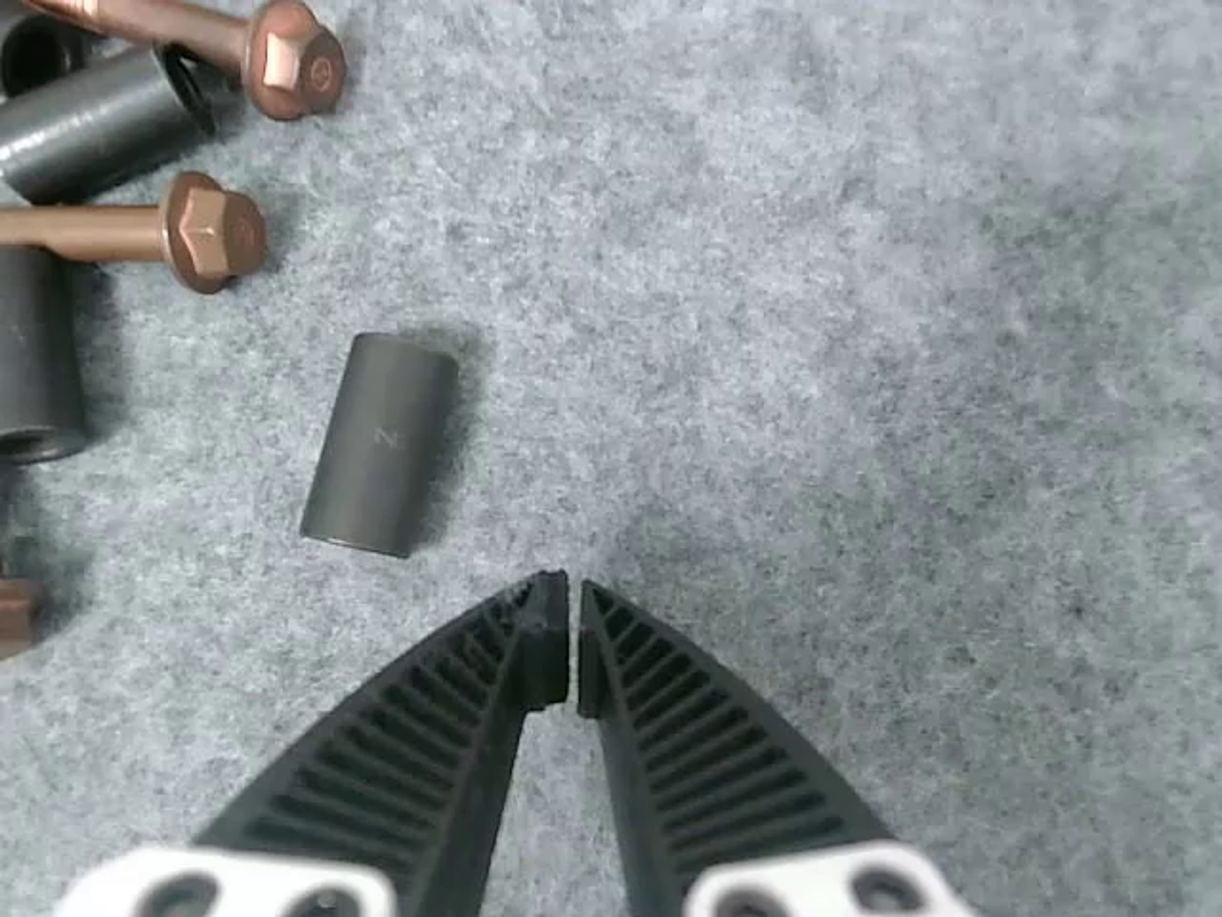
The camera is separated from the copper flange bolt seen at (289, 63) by 14.8 centimetres.
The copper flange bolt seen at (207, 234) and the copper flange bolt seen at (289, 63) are 3.3 centimetres apart.
